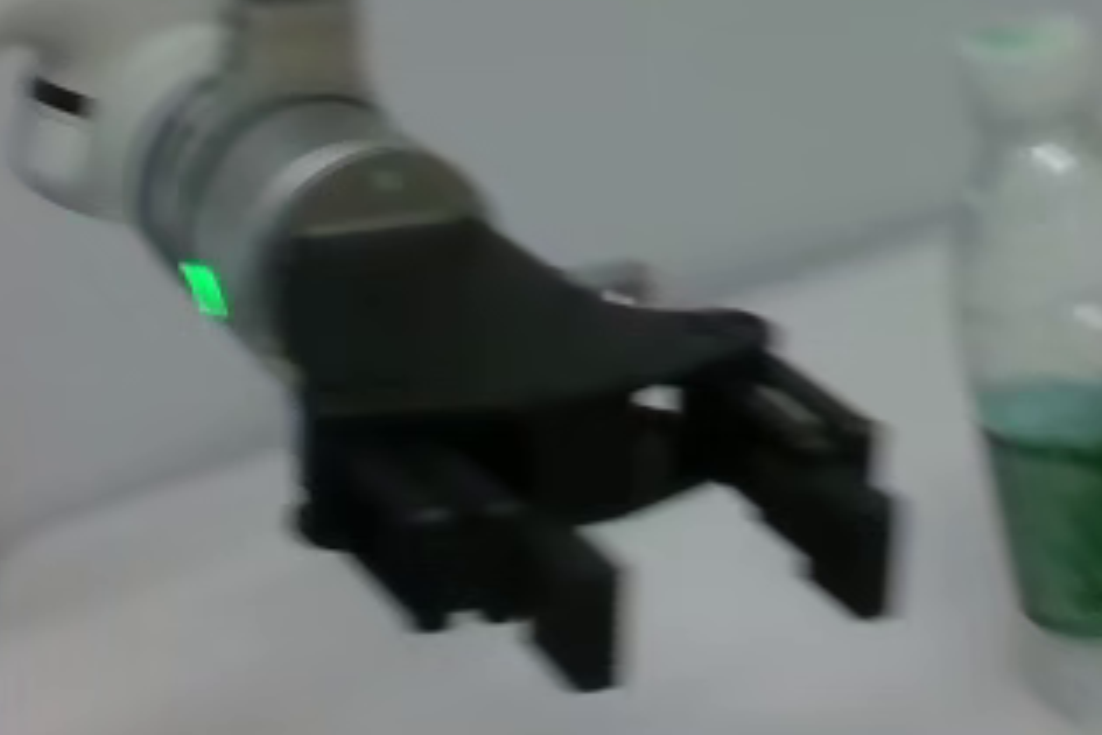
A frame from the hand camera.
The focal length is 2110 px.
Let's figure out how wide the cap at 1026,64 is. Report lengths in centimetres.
3.1 cm
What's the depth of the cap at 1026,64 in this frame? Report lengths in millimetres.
497 mm
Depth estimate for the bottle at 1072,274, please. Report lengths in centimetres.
50.2 cm
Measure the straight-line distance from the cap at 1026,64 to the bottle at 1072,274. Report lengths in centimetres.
5.1 cm
